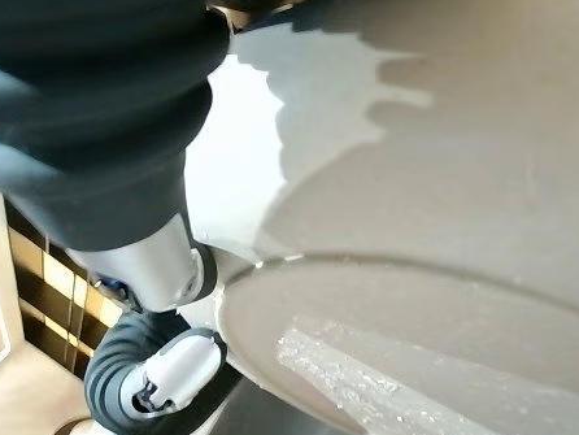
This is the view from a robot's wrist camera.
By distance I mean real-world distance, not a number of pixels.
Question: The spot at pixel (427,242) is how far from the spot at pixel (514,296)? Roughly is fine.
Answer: 2 cm

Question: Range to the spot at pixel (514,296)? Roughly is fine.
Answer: About 9 cm from the camera.

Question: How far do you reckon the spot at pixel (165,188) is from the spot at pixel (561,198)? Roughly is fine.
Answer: ~7 cm

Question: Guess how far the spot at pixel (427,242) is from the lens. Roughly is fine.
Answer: 9 cm.

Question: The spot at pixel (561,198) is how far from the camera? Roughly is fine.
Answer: Approximately 7 cm.

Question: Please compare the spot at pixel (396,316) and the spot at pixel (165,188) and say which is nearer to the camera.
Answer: Pretty sure it's the spot at pixel (165,188).

